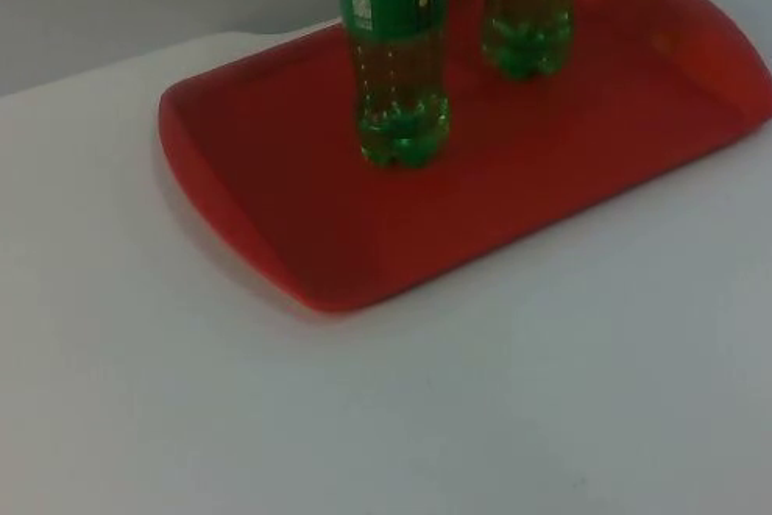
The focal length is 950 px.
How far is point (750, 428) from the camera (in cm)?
47.8
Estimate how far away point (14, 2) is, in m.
0.656
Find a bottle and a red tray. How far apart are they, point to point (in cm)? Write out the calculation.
Bottle: pixel (392, 7), depth: about 52.4 cm
Red tray: pixel (662, 85), depth: about 66.0 cm
Offset across the image: about 18.5 cm
Depth offset = 66.0 - 52.4 = 13.6 cm
Distance = sqrt(offset across the image^2 + depth offset^2) = sqrt(18.5^2 + 13.6^2) = 23.0 cm
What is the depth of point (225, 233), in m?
0.551
